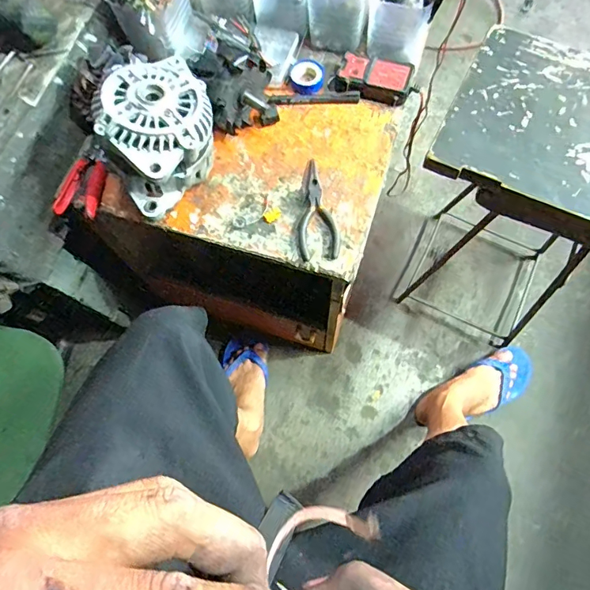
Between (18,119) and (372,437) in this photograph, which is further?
(372,437)

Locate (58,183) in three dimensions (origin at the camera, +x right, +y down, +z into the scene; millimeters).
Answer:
(-347, -165, 652)

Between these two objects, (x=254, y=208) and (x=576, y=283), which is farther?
(x=576, y=283)

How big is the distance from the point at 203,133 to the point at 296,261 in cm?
19.6

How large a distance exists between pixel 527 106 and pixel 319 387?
26.77 inches

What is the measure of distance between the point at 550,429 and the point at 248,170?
884 millimetres

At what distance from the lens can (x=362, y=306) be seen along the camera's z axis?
1.108 meters

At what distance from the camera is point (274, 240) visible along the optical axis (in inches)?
23.51

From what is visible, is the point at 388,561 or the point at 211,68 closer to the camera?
the point at 388,561

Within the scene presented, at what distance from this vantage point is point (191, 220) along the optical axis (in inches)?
24.16

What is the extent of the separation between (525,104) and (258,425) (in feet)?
2.362

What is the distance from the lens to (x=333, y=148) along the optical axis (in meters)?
0.648

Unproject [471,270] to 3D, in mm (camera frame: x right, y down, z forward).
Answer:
(443, -63, 1112)

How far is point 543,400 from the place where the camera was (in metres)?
1.024

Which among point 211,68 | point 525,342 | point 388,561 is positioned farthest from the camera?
point 525,342

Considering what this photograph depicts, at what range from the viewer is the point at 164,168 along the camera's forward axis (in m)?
0.505

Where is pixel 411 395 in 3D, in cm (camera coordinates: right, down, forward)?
(26.6, 22.8, 101.2)

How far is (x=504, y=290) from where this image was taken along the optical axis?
3.581 ft

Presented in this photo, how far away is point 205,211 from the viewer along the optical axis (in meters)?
0.623

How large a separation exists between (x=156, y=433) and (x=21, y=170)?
41.1cm

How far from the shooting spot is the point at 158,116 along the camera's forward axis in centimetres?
51.0

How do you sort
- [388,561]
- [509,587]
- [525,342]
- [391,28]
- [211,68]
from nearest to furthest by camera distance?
[388,561], [211,68], [391,28], [509,587], [525,342]

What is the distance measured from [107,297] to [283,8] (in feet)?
1.964
